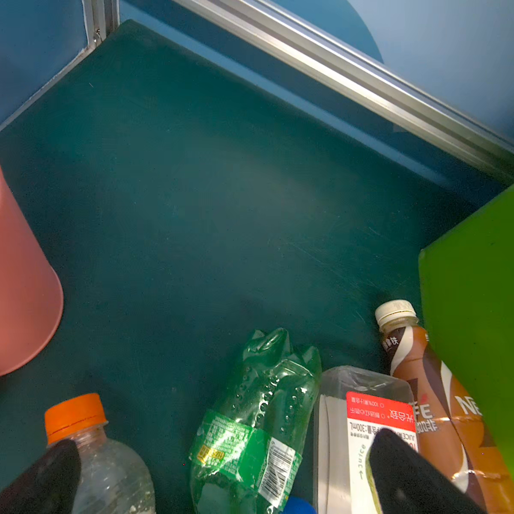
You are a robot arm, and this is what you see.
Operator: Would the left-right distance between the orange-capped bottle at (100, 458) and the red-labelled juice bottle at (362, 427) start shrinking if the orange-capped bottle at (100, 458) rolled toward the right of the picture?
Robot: yes
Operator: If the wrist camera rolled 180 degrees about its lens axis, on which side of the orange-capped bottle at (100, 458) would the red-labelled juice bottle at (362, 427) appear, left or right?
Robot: left
